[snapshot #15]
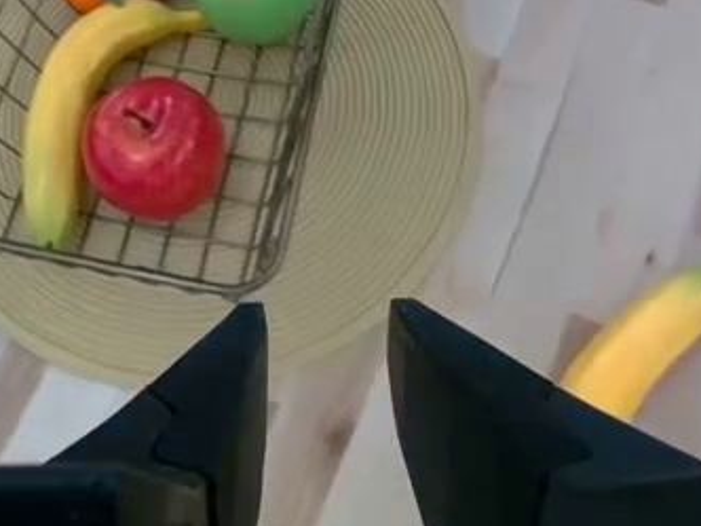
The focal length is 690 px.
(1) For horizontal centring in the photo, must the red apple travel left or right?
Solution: right
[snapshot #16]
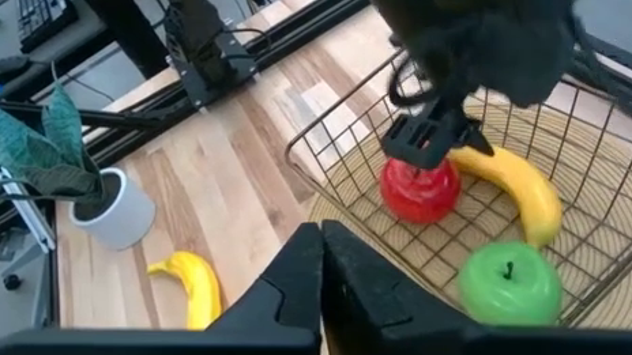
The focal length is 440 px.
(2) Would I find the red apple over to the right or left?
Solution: right
